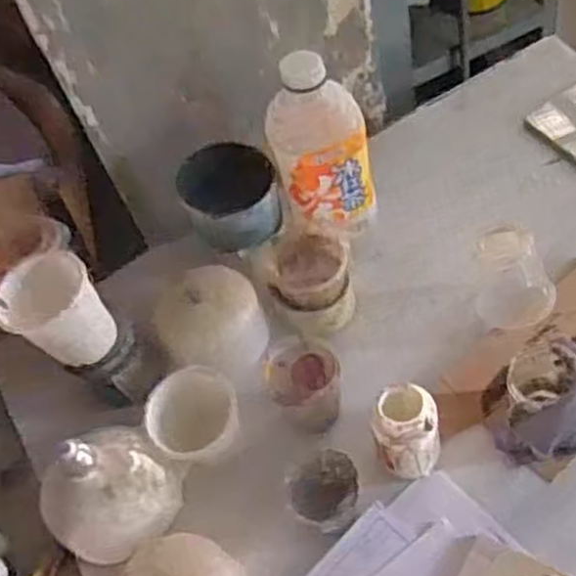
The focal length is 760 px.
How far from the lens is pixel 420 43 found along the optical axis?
4.434 ft

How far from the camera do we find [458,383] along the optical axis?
70.1 centimetres

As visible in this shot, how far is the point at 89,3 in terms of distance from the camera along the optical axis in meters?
0.717

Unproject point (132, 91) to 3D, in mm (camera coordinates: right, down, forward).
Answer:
(-149, -194, 789)

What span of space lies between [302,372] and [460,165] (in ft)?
1.164

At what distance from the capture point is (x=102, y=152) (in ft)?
2.705

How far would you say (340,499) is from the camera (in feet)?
2.069

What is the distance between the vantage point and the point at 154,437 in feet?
2.138

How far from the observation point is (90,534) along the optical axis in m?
0.659

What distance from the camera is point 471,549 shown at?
23.94 inches

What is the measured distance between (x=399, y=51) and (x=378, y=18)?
5.1cm

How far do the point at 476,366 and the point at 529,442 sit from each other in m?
0.119

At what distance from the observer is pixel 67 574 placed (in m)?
0.678

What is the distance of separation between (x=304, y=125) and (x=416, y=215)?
0.197m

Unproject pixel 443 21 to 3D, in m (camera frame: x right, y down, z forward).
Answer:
(0.281, -0.479, 1.345)

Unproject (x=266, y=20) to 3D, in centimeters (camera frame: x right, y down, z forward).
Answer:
(-1.9, -27.2, 79.2)

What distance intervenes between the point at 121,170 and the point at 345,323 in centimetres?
29.1

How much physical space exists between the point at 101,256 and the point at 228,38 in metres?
0.308
